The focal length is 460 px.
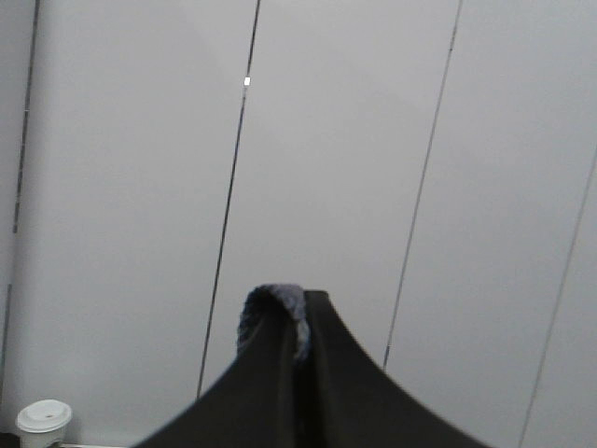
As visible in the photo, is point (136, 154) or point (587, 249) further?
point (587, 249)

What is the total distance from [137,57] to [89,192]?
0.773 ft

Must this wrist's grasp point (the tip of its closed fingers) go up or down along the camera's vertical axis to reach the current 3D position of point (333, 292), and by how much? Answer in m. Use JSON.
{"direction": "down", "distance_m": 0.125}

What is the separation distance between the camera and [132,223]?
78.0cm

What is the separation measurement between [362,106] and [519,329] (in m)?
0.493

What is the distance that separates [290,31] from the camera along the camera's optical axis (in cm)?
74.7

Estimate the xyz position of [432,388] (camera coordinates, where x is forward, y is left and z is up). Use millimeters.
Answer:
(847, -247, -338)

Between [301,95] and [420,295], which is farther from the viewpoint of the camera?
[420,295]

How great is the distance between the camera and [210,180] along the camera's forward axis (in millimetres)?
774

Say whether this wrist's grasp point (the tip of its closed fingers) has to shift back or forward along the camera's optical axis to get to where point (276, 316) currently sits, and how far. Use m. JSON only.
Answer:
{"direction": "back", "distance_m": 0.020}

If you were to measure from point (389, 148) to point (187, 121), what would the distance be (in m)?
0.339

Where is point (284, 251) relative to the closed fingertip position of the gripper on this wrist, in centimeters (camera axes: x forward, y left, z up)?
(67.4, 2.0, -5.1)

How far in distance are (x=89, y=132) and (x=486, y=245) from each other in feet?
2.298

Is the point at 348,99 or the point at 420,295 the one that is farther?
the point at 420,295

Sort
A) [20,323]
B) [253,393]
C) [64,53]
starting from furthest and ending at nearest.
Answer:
[20,323] > [64,53] > [253,393]

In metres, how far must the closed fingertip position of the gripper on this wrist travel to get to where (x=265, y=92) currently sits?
0.673

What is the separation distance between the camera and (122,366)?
0.819m

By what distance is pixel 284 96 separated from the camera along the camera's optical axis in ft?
2.490

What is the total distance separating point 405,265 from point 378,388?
76.3 cm

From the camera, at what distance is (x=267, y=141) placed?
76.7 centimetres

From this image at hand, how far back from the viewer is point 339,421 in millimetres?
64

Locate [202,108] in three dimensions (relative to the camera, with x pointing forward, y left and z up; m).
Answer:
(0.757, 0.154, 0.156)

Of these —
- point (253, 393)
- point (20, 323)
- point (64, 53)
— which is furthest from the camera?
point (20, 323)

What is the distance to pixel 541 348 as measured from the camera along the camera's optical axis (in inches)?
33.44

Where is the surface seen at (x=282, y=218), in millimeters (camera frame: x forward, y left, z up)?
(786, 25, -26)

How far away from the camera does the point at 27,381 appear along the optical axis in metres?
0.817

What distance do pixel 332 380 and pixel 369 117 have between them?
72.4 centimetres
